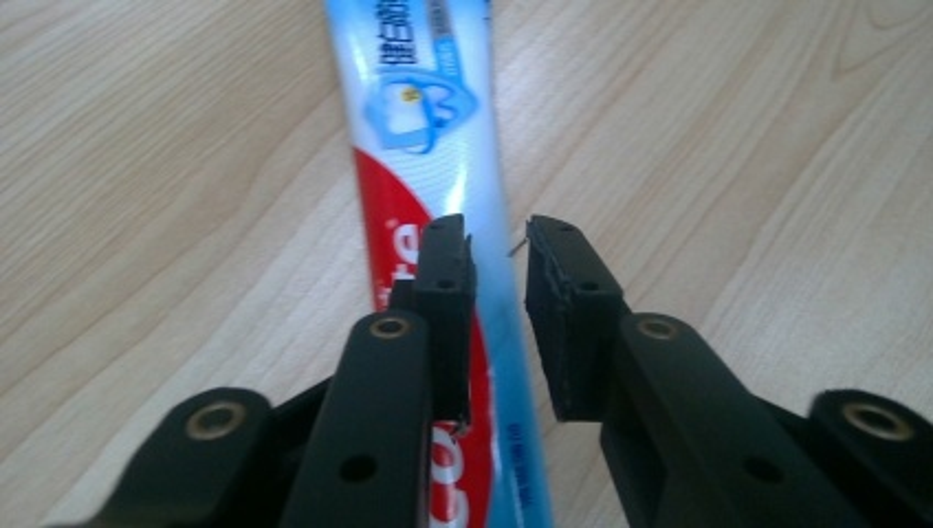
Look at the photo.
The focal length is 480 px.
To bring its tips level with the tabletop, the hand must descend 0.039 meters.
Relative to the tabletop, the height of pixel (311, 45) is 0.000 meters.
